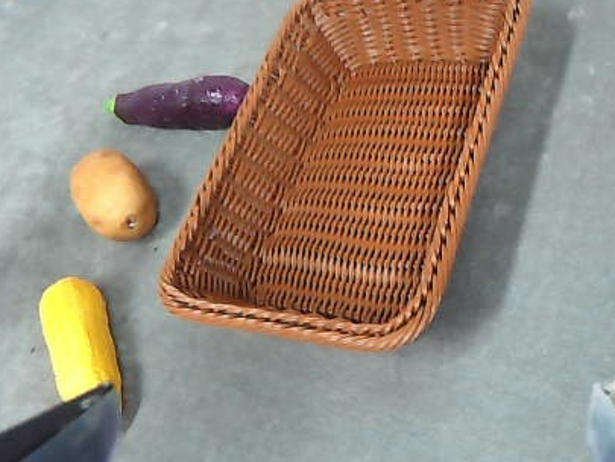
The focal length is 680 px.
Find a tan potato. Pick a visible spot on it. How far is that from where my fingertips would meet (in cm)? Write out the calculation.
Where the fingertips would meet: pixel (369, 401), depth ≈ 13.4 cm
Tan potato: pixel (113, 195), depth ≈ 52.3 cm
Ahead = object depth − fingertip depth = 52.3 − 13.4 = 38.9 cm
Right of the fingertips ≈ -19.6 cm
Down from the fingertips ≈ -8.3 cm
Total distance = √(ahead² + right² + down²) = √(38.9² + (-19.6)² + (-8.3)²) = 44.3 cm
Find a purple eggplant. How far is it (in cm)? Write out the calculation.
Pixel: (179, 99)
Edge pixels: (181, 81), (181, 129)
Apparent size = 129 − 81 = 48 px
True size ≈ 4.1 cm
Distance from the camera = focal length × true size ÷ apparent size = 680 × 4.1 ÷ 48 = 58.1 cm
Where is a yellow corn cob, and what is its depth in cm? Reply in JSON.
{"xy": [79, 338], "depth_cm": 48.2}
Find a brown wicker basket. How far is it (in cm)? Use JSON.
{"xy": [354, 155], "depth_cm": 51.2}
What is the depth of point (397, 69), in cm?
54.3
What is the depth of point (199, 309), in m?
0.424
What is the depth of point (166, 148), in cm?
60.7
